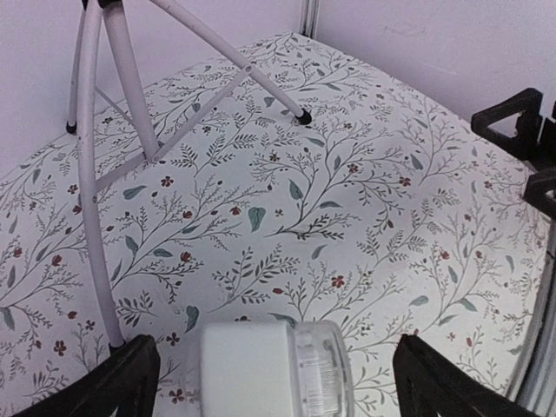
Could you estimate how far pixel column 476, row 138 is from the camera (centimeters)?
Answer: Roughly 45.7 centimeters.
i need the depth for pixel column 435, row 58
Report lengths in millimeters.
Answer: About 512 millimeters from the camera.
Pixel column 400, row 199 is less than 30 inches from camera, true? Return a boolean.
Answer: true
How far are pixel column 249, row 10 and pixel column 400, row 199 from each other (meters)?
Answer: ~0.491 meters
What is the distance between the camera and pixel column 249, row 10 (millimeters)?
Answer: 536 millimeters from the camera.
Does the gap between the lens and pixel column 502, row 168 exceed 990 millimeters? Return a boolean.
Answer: false
